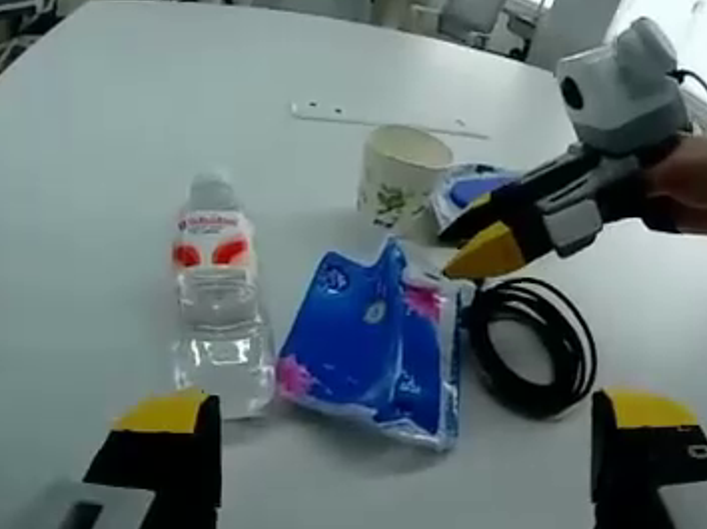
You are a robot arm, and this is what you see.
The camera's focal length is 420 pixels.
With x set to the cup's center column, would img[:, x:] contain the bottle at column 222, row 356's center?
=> no
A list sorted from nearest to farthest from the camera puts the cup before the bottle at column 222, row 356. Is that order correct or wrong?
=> wrong
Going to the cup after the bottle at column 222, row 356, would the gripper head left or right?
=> right
